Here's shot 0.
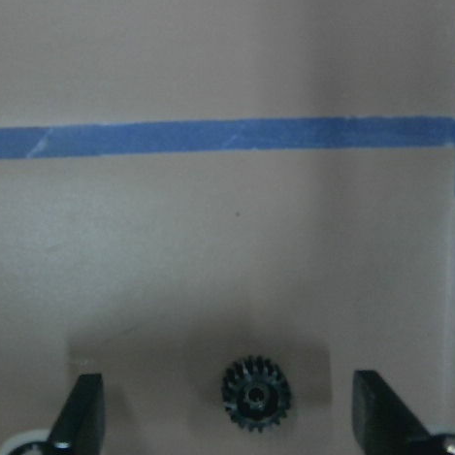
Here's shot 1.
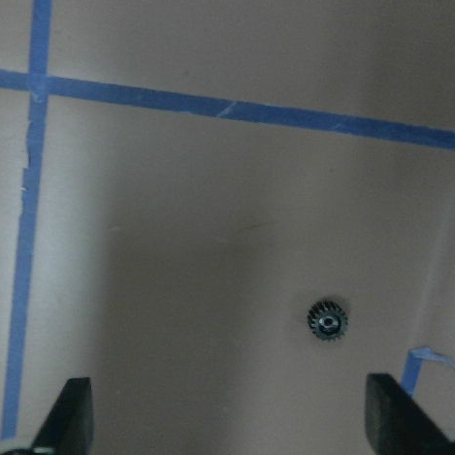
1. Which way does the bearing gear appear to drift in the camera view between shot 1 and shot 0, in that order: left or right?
left
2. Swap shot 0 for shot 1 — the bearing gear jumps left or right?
right
